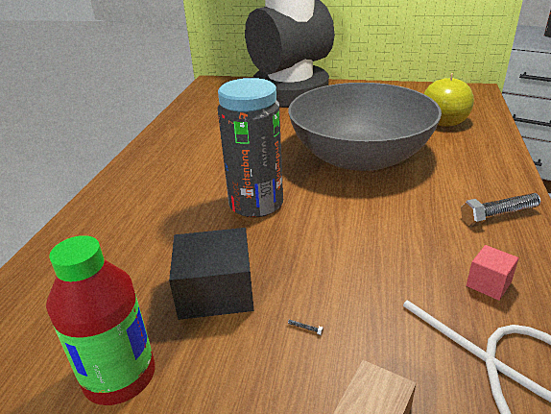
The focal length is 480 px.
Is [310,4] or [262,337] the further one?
[310,4]

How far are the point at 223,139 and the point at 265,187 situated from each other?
67 millimetres

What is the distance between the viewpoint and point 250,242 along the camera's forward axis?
1.634ft

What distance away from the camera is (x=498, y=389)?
33.5 centimetres

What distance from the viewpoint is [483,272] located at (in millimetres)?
411

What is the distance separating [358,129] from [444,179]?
156 mm

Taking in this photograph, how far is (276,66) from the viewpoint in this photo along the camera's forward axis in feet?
2.488

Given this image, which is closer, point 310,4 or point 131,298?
point 131,298

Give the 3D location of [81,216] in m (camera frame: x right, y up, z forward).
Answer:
(-0.224, -0.011, 0.553)

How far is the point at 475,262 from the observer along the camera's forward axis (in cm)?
41.2

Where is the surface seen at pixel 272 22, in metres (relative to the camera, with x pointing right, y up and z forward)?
(-0.005, 0.280, 0.727)

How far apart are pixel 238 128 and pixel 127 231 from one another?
0.172 m

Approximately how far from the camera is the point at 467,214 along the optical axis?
1.646 ft

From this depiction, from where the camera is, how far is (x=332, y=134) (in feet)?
2.227

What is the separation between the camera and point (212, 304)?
1.336 feet

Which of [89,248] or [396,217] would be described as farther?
[396,217]

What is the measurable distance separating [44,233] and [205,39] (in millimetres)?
533
